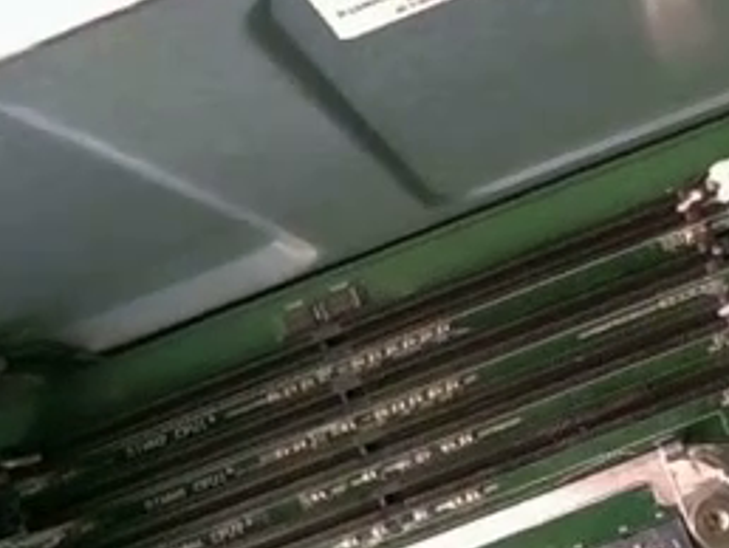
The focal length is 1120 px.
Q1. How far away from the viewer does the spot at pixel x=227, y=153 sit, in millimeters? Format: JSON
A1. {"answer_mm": 135}

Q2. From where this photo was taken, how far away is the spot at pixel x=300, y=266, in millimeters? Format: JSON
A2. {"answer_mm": 210}

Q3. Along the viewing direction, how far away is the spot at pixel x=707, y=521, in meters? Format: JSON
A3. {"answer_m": 0.19}

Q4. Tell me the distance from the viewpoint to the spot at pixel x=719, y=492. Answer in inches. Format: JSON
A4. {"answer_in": 7}

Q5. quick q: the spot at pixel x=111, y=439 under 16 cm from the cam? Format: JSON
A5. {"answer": false}

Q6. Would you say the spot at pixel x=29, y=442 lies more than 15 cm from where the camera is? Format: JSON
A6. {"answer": true}

